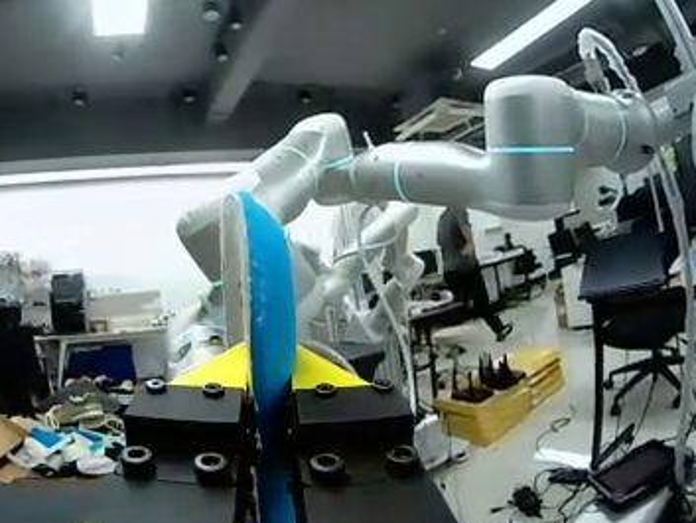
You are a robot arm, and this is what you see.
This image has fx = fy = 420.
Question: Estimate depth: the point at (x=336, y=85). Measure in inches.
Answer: 195.6 in.

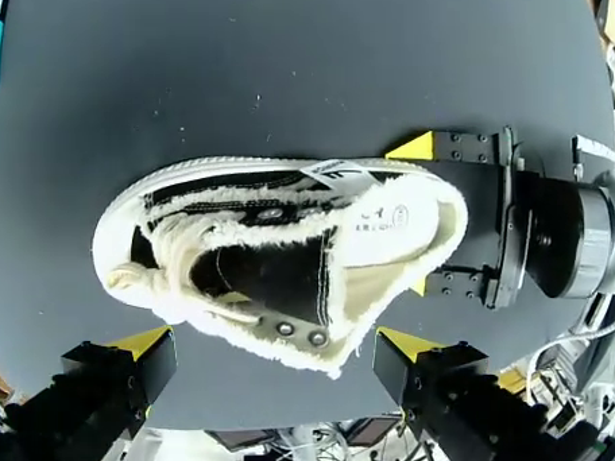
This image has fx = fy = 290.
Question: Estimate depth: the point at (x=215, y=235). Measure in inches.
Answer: 4.8 in.

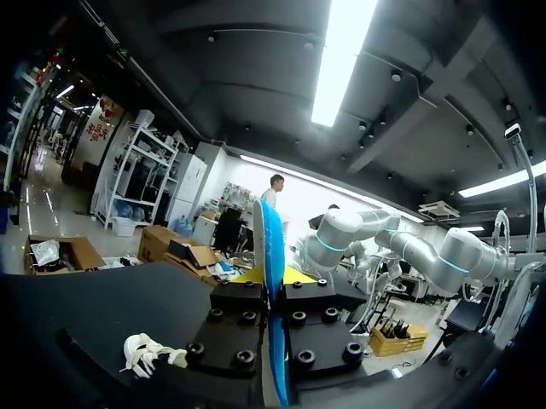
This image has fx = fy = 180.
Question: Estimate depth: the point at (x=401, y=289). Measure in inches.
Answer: 66.4 in.

